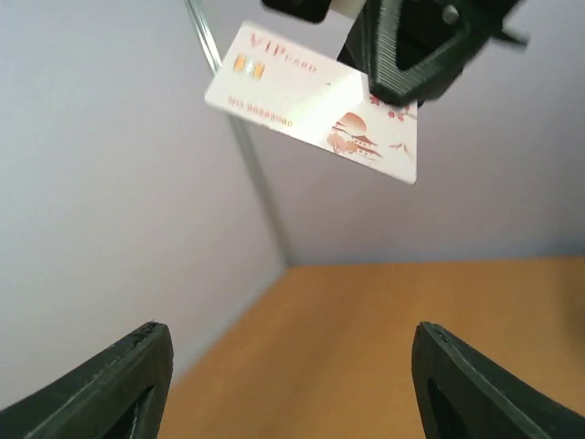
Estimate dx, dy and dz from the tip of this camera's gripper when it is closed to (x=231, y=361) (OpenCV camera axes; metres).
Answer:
(-0.117, 0.258, 0.623)

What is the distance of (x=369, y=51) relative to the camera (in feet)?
0.507

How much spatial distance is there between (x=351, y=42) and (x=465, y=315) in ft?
1.813

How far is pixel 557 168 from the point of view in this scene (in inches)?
25.44

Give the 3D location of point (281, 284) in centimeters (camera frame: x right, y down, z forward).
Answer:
(-2.3, 18.2, 96.2)

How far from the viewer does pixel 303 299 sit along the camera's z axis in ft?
2.767

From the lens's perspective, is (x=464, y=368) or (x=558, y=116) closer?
(x=464, y=368)

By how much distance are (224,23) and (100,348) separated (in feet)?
2.492

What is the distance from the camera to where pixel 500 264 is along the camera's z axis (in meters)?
0.690

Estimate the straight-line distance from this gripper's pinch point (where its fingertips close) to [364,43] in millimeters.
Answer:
141

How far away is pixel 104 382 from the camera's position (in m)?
0.063

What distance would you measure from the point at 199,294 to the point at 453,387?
788 millimetres

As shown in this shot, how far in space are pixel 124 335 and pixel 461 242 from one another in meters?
0.717

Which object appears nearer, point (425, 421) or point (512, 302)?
point (425, 421)

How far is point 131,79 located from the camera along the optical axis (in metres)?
0.731

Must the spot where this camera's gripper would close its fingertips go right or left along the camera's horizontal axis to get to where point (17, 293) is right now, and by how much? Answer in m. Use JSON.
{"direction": "left", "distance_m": 0.414}

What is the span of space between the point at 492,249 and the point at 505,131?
0.250 metres

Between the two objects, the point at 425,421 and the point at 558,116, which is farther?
the point at 558,116

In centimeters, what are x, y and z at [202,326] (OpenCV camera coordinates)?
(-19.6, 24.8, 80.4)

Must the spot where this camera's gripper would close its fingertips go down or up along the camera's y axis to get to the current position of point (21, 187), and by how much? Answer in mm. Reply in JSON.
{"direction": "up", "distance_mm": 79}

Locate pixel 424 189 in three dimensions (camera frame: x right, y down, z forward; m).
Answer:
(0.297, -0.060, 0.785)

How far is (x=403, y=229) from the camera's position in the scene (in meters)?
0.848

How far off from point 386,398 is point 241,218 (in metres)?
0.574

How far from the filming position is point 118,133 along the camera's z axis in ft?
2.287

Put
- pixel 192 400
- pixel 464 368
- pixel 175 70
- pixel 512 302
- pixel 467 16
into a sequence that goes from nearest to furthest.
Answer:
pixel 464 368 → pixel 467 16 → pixel 512 302 → pixel 192 400 → pixel 175 70

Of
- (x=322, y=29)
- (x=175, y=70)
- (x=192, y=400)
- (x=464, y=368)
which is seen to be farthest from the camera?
(x=175, y=70)

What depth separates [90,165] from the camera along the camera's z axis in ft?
2.121
